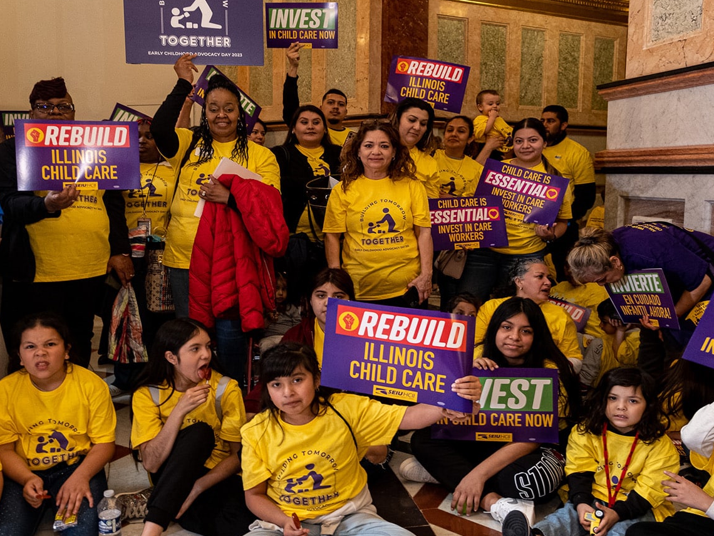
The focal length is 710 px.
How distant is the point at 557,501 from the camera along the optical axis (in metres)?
3.18

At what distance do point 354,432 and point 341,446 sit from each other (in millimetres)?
104

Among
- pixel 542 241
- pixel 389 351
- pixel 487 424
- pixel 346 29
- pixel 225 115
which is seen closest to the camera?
pixel 389 351

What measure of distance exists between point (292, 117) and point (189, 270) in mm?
1435

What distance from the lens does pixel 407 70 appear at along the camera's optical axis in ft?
16.6

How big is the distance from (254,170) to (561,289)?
1936mm

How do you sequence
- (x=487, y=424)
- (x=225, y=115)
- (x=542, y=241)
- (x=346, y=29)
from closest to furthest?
(x=487, y=424) < (x=225, y=115) < (x=542, y=241) < (x=346, y=29)

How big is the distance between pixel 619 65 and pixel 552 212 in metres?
5.56

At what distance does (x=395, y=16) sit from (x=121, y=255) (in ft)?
13.7

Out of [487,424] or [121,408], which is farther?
[121,408]

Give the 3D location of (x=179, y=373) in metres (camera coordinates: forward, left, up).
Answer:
(2.94, 0.73, -0.44)

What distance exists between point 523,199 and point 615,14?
560cm

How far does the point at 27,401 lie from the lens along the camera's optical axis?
9.33 ft

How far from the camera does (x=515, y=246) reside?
4.33m

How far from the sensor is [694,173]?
3.99 meters

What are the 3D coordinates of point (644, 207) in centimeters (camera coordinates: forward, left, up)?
(443, -177, 37)

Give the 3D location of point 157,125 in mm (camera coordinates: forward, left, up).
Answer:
(3551, 1004, 719)

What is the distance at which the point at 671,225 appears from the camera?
364cm

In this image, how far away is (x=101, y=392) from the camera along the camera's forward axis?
116 inches

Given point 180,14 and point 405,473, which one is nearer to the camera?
point 405,473

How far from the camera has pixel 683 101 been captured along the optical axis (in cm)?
409

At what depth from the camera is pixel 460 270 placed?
4.46m

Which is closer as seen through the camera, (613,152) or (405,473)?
(405,473)
